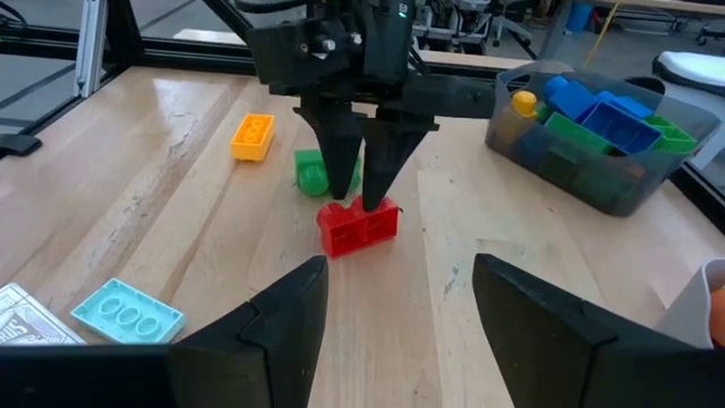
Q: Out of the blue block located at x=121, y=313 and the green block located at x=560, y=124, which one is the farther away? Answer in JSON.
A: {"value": "green block"}
